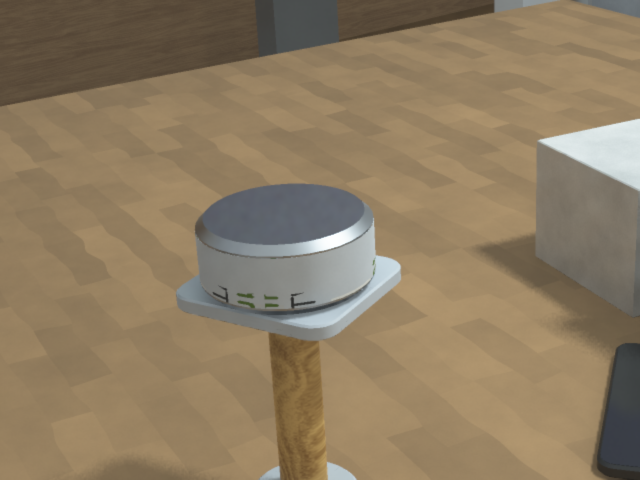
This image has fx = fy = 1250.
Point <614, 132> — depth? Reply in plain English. Approximately 89.6cm.
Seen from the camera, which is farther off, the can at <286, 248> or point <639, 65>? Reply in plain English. Looks like point <639, 65>.
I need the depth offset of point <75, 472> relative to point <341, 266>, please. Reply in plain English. By about 13.0cm.
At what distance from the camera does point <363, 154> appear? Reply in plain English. The camera is 115.9cm from point <363, 154>.
